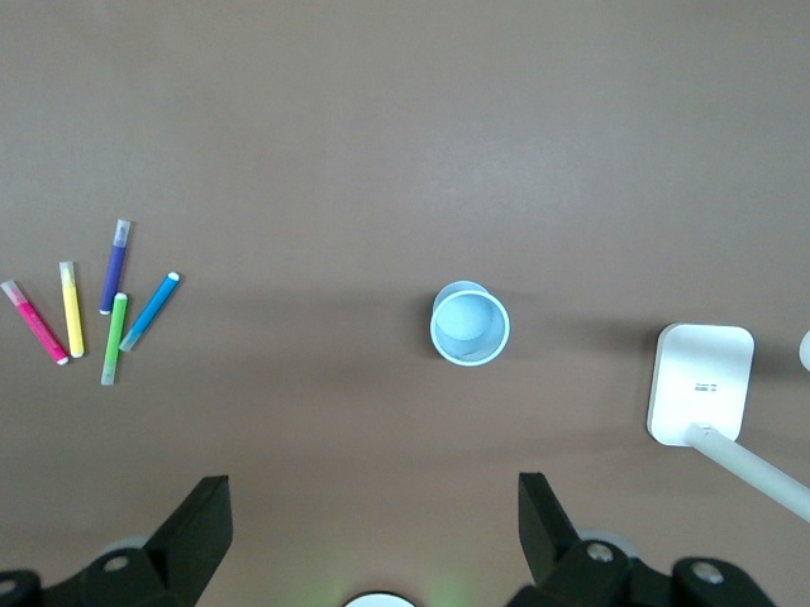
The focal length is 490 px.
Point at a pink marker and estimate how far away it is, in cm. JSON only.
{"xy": [34, 323], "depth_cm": 66.4}
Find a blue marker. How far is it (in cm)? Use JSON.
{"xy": [148, 311], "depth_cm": 65.8}
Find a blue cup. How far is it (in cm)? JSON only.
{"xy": [470, 323], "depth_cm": 64.2}
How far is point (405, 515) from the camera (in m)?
0.702
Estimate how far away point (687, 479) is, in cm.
67.8
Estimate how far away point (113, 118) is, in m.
0.632
